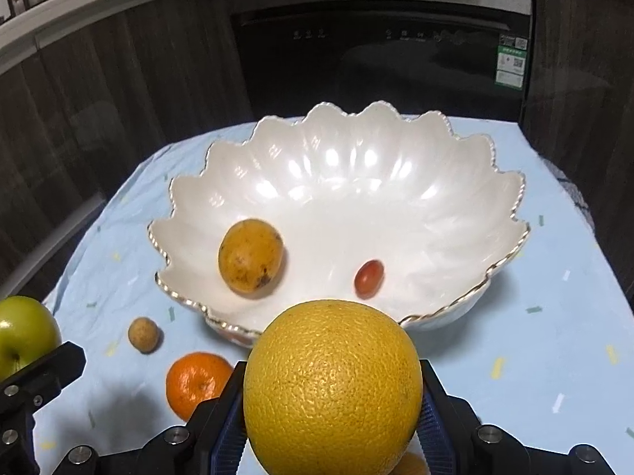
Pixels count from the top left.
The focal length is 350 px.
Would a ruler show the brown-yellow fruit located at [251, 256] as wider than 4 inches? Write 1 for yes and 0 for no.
0
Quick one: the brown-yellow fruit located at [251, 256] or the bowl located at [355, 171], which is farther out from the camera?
The bowl is deeper.
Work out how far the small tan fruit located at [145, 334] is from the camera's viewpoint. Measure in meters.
0.230 meters from the camera.
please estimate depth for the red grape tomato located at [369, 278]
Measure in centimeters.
About 24.0 centimeters.
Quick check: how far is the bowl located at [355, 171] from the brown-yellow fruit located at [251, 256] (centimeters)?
Roughly 15.8 centimeters in a straight line.
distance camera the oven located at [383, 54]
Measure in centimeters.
Its depth is about 49.2 centimeters.
